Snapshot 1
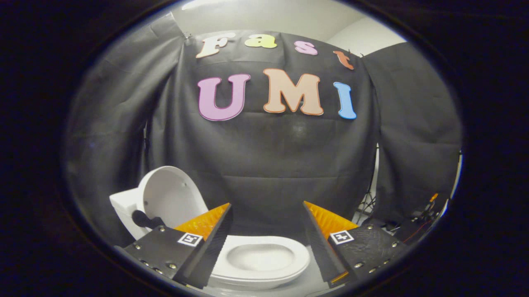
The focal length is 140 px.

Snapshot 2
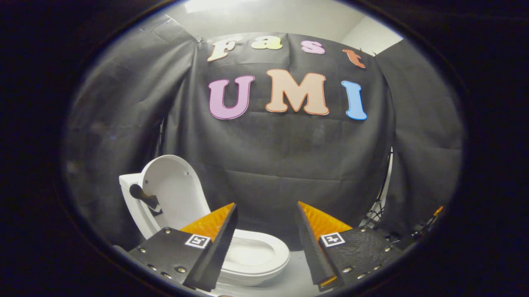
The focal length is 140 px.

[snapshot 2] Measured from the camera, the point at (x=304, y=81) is 26.0 inches away.
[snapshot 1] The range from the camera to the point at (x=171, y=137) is 25.2 inches.
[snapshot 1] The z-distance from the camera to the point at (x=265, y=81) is 25.8 inches.
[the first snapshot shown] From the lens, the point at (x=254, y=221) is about 27.9 inches away.
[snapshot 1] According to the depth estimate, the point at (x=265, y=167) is 27.3 inches from the camera.
